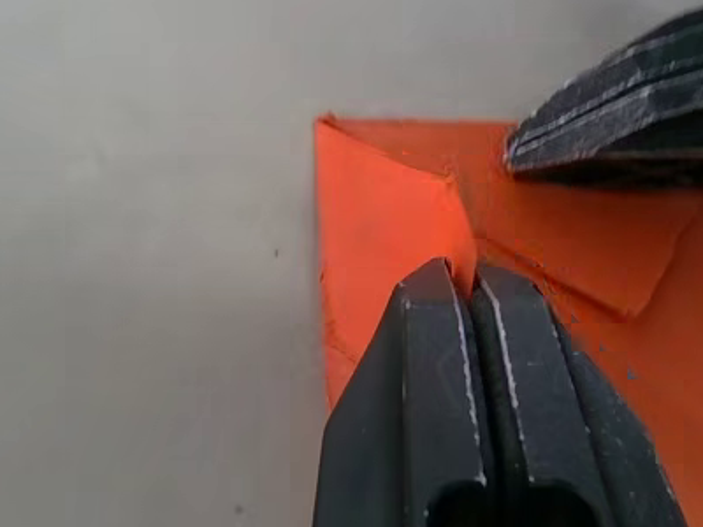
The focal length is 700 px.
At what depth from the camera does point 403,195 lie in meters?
0.11

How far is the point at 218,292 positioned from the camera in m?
0.12

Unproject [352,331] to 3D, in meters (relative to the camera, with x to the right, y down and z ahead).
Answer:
(0.000, 0.010, 0.108)

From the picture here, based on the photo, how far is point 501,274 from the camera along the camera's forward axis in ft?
0.27

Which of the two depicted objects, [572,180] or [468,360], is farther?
[572,180]

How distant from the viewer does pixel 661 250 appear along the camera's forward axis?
5.09 inches

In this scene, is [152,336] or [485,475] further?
[152,336]

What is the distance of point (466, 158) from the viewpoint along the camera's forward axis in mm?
131

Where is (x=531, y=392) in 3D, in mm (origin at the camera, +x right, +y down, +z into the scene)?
(17, 12, 65)

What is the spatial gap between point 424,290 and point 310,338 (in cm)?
4.1

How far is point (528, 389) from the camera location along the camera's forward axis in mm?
65

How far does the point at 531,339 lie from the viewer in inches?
2.78

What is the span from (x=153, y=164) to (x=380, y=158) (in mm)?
42

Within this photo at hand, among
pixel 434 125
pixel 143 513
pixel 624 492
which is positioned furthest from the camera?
pixel 434 125

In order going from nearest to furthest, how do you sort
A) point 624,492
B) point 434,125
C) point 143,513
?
point 624,492, point 143,513, point 434,125

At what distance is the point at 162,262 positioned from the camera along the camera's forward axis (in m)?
0.12

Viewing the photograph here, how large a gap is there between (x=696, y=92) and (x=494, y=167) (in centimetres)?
3.8

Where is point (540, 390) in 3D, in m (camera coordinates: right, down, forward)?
(0.018, 0.012, 0.065)

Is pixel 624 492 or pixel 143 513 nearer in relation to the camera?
pixel 624 492

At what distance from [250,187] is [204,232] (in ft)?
0.04

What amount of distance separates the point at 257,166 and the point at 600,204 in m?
0.07

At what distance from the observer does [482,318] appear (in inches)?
2.97
